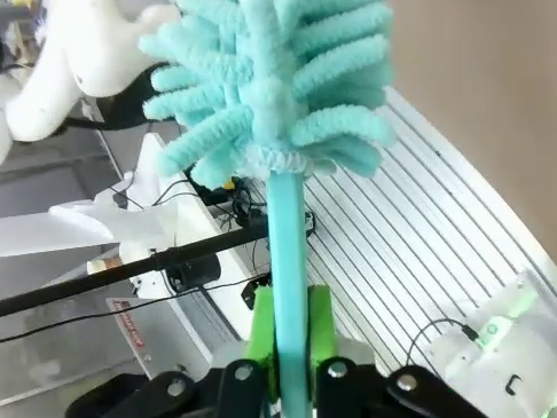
**Question:** What is the depth value of the spot at pixel <400, 121>? Round it.
**Answer:** 25 inches.

**Question:** closer to camera: the spot at pixel <173, 159> or the spot at pixel <391, 186>?
**Answer:** The spot at pixel <173, 159>.

**Question:** Seen from the camera, which is farther off, the spot at pixel <468, 55> or the spot at pixel <285, 267>?
**Answer:** The spot at pixel <468, 55>.

**Question:** Report the depth value at the spot at pixel <51, 71>. Round it.
**Answer:** 25 inches.

**Question:** how far apart the spot at pixel <391, 186> and the spot at pixel <249, 387>
Round it.
**Answer:** 24 inches.

